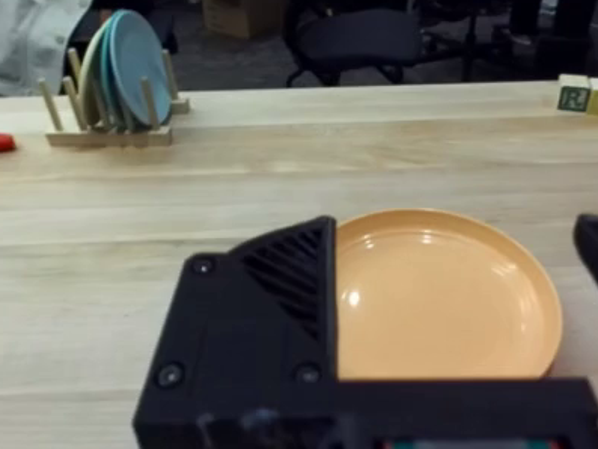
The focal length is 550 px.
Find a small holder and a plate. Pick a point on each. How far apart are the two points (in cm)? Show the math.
Small holder: at (101, 134), depth ≈ 56.7 cm
Plate: at (134, 41), depth ≈ 55.4 cm
Gap in the image plane ≈ 10.1 cm
Depth gap = 56.7 - 55.4 = 1.3 cm
Distance = √(gap in the image plane² + depth gap²) = √(10.1² + 1.3²) = 10.2 cm
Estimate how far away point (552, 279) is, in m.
0.404
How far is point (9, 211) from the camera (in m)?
0.485
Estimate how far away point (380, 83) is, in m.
2.401
